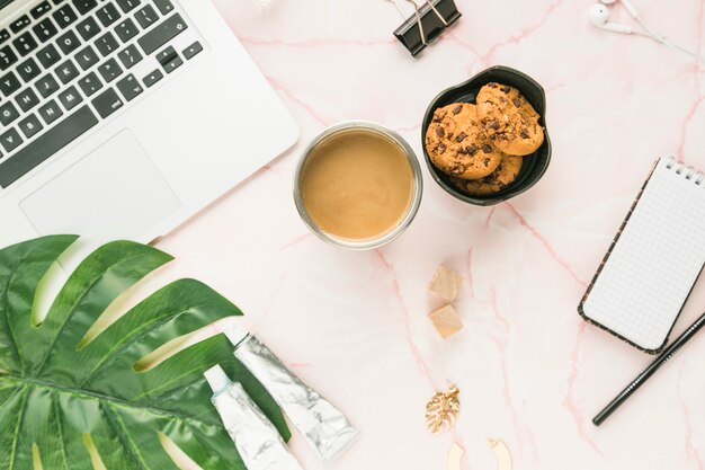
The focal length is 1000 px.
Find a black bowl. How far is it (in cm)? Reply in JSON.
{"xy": [470, 96], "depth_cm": 74.5}
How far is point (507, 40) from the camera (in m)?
0.799
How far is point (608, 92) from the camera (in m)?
0.799
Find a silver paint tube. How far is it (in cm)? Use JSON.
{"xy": [295, 398], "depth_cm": 78.8}
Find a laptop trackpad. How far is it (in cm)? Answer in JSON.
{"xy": [104, 194], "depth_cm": 78.5}
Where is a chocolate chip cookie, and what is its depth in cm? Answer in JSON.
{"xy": [461, 143], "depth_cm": 71.4}
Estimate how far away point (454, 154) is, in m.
0.717
